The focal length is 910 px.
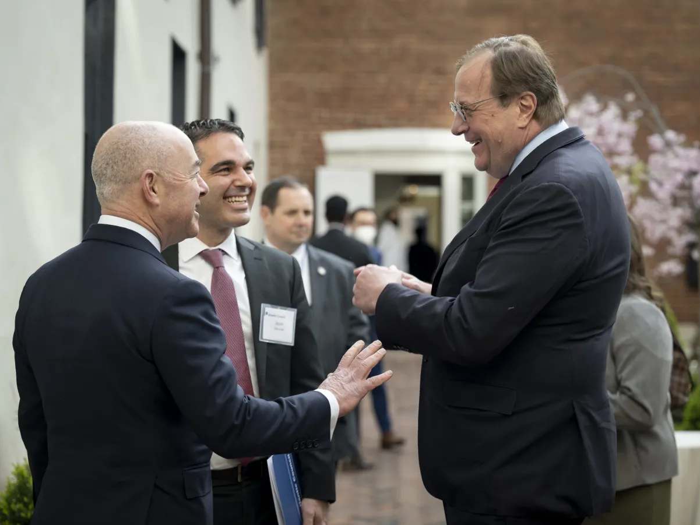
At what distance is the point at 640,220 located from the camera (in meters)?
11.0

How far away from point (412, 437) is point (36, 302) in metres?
6.85

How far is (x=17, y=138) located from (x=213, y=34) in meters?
5.60

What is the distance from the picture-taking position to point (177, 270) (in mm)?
2938

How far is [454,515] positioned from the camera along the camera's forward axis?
2.38 m

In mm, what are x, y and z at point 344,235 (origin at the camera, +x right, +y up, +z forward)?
(-42, 222, 7360)

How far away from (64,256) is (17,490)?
1.65 meters

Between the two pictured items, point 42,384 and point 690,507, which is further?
point 690,507

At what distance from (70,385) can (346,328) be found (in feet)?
11.2

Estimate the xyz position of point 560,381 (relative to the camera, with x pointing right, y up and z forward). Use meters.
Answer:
(0.52, -0.30, 2.24)

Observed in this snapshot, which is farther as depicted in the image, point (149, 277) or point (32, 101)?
point (32, 101)

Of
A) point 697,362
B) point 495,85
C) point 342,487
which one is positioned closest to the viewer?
point 495,85

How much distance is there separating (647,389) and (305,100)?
14.0m

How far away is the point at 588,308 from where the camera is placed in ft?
7.51

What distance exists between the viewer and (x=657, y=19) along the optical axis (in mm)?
16836

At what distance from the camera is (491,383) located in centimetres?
229

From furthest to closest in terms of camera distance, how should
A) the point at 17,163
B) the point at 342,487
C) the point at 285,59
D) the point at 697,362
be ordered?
the point at 285,59, the point at 697,362, the point at 342,487, the point at 17,163

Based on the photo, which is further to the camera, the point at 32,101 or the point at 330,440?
the point at 32,101

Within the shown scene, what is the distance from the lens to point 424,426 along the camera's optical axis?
2456 millimetres

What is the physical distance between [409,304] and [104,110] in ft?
11.4

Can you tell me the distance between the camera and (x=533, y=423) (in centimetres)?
224

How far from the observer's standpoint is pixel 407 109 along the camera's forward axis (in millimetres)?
16636

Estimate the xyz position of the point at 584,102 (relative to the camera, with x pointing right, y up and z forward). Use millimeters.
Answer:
(3610, 2470, 13969)
